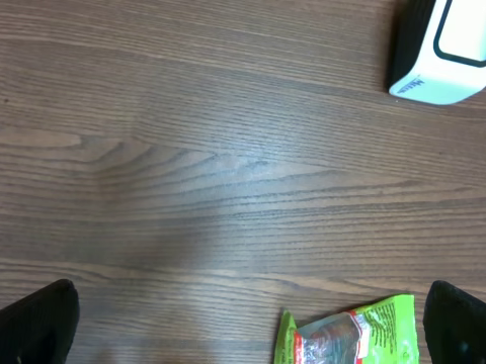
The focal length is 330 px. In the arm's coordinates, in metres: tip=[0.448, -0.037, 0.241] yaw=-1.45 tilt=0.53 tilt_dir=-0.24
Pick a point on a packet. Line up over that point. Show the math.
Packet: at (365, 335)
Going straight down, the gripper lands at: (197, 223)
Gap right in the image ≈ 0.178 m
Gap up in the image ≈ -0.119 m
Image right, in the arm's axes = (cos(yaw), sin(yaw)) = (cos(-1.45), sin(-1.45)) = (0.121, -0.993)
Image up, in the arm's axes = (-sin(yaw), cos(yaw)) = (0.993, 0.121)
Move = gap right × image right + gap up × image up = 0.178 × (0.121, -0.993) + (-0.119) × (0.993, 0.121) = (-0.097, -0.191) m
Goal = tip + move = (0.448, -0.037) + (-0.097, -0.191) = (0.351, -0.228) m
Length of the move = √((-0.097)² + (-0.191)²) = 0.214 m
Lined up before the move (within 0.02 m)? 0.214 ≥ 0.02, so no
